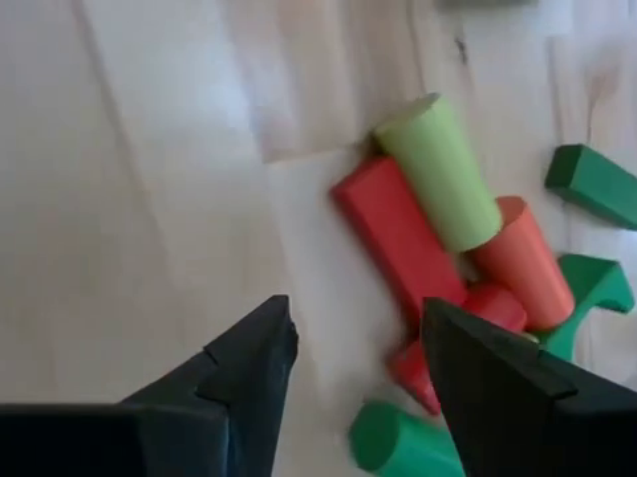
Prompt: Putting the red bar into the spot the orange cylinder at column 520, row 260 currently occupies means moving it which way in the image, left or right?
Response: right

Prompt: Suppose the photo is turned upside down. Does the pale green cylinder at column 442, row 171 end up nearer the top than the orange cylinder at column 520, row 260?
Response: no

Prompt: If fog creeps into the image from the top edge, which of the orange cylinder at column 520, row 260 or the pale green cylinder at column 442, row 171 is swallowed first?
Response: the pale green cylinder

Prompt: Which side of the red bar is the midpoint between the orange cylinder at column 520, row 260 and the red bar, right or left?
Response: right

